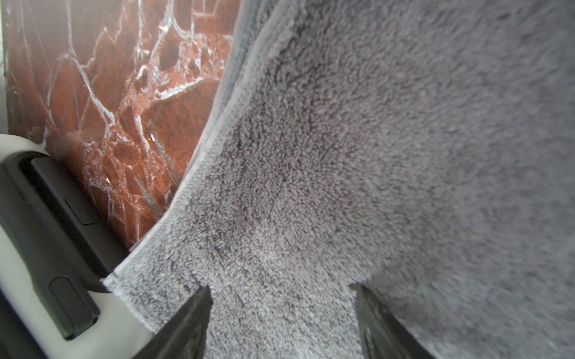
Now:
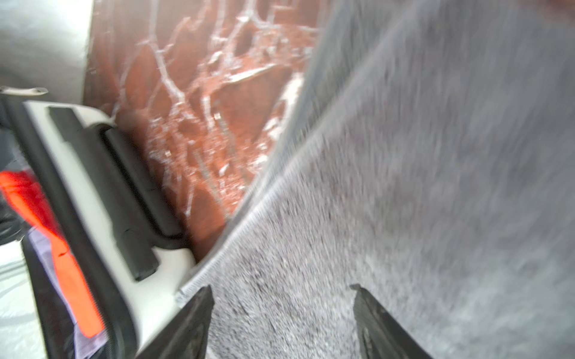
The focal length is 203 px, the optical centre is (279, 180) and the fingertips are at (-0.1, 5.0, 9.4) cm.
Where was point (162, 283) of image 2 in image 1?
[106, 332]
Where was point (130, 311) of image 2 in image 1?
out of view
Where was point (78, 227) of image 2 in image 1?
out of view
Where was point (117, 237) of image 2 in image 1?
[40, 290]
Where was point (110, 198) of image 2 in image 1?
[31, 244]
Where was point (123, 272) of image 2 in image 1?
[51, 332]
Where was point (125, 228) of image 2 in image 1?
[53, 276]
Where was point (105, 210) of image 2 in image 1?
[25, 259]
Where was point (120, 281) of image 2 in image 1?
[48, 344]
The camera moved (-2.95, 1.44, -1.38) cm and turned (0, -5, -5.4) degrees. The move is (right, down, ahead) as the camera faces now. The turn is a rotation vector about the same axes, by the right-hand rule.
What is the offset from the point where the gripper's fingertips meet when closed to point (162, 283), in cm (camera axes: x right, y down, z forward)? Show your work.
In image 1: (106, 332)
Lens distortion: small
Corrected for the turn = (106, 332) rotated by (0, 5, 5.4) degrees = (122, 307)
Disparity in x = 122 - 162 = -40 px
Pixels from centre = 122 - 279 = -157 px
Depth = (focal length * move right - pixels from centre * move ahead) / disparity = (203 * (-2.95) - (-157) * (-1.38)) / (-40) = (-598.85 - 216.66) / (-40) = -815.51 / (-40) = 20.4 cm
Right of the camera: about -11.8 cm
Down from the camera: about 9.7 cm
From the fingertips = (right, down, depth) - fingertips = (-11.8, 9.7, 20.4) - (-0.1, 5.0, 9.4) = (-11.7, 4.7, 11.0) cm
If I closed now, would that point be between the fingertips? no
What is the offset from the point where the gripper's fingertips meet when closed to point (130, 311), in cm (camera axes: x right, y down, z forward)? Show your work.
In image 1: out of view, so can't triangulate
Depth by eye: about 17.7 cm
Right of the camera: about -13.0 cm
Down from the camera: about 10.7 cm
From the fingertips = (right, down, depth) - fingertips = (-13.0, 10.7, 17.7) - (-0.1, 5.0, 9.4) = (-12.9, 5.7, 8.3) cm
If I closed now, would that point be between the fingertips? no
